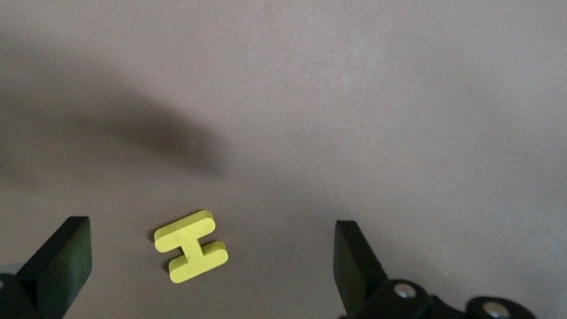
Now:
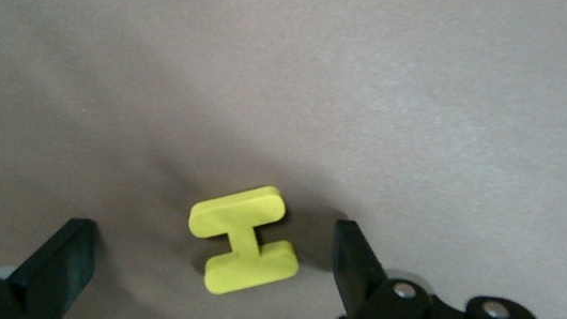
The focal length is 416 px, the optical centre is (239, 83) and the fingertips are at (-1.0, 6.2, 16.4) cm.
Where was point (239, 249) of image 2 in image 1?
[189, 254]
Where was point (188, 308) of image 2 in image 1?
[160, 293]
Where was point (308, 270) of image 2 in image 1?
[235, 257]
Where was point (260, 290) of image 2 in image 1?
[206, 275]
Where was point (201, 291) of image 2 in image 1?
[168, 282]
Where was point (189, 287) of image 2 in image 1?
[160, 281]
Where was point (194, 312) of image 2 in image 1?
[165, 295]
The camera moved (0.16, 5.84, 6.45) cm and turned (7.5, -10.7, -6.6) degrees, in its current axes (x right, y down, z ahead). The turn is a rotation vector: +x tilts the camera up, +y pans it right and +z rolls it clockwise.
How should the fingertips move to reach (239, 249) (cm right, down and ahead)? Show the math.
Match in image 1: (189, 254)
Lens distortion: small
Without the rotation = (189, 254) rotated by (-7.5, 10.7, 6.6) degrees = (243, 317)
Shift in y = 317 - 249 = 68 px
Pixels from centre = 317 - 83 = 234 px
Depth = (focal length * move down - pixels from centre * move ahead) / shift = (416 * 5.84 - 234 * 6.45) / 68 = (2429.44 - 1509.3) / 68 = 920.14 / 68 = 13.5 cm
Right of the camera = (x - centre x) * depth / focal length = (239 - 239) * 13.5 / 416 = 0.0 cm
Down from the camera = (y - centre y) * depth / focal length = (249 - 83) * 13.5 / 416 = 5.4 cm
From the fingertips = (right, down, depth) - fingertips = (0.0, 5.4, 13.5) - (-1.0, 6.2, 16.4) = (1.0, -0.8, -2.9) cm
Would closing now pinch that exact spot? maybe
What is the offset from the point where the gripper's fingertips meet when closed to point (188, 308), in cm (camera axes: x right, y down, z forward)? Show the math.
Match in image 1: (160, 293)
Lens distortion: small
Without the rotation = (160, 293) rotated by (-7.5, 10.7, 6.6) degrees = (208, 353)
Shift in y = 353 - 308 = 45 px
Pixels from centre = 353 - 83 = 270 px
Depth = (focal length * move down - pixels from centre * move ahead) / shift = (416 * 5.84 - 270 * 6.45) / 45 = (2429.44 - 1741.5) / 45 = 687.94 / 45 = 15.3 cm
Right of the camera = (x - centre x) * depth / focal length = (188 - 239) * 15.3 / 416 = -1.9 cm
Down from the camera = (y - centre y) * depth / focal length = (308 - 83) * 15.3 / 416 = 8.3 cm
From the fingertips = (right, down, depth) - fingertips = (-1.9, 8.3, 15.3) - (-1.0, 6.2, 16.4) = (-0.9, 2.1, -1.1) cm
Would closing now pinch that exact spot? no
